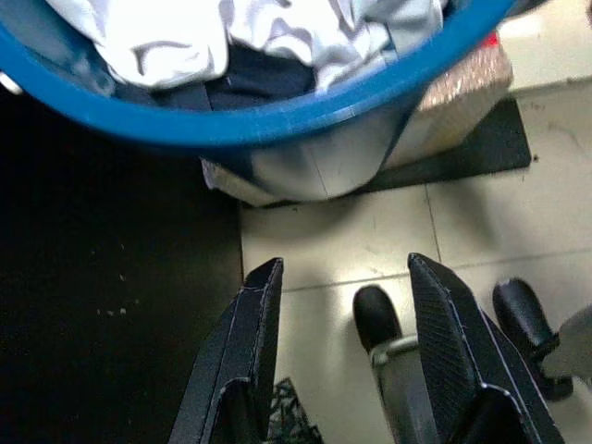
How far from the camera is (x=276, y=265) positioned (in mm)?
106

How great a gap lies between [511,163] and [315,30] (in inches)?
20.29

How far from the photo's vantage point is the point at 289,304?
0.664m

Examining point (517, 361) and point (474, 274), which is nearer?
point (517, 361)

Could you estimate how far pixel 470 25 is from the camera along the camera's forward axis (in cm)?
15.9

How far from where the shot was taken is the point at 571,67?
2.047 feet

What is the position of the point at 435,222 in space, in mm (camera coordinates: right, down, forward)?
(228, 1, 644)

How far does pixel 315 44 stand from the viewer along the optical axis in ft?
0.863

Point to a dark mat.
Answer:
[462, 149]

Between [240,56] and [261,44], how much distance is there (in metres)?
0.017

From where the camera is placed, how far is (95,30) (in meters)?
0.246

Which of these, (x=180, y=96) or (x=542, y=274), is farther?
(x=542, y=274)

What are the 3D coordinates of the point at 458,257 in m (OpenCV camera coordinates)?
(0.262, 0.060, 0.630)

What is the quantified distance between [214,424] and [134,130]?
0.141 m

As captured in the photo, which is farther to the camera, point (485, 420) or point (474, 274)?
point (474, 274)

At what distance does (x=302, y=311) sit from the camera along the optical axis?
2.141 ft

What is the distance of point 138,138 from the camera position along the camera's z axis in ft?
0.550

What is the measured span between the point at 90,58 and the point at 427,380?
0.268 m
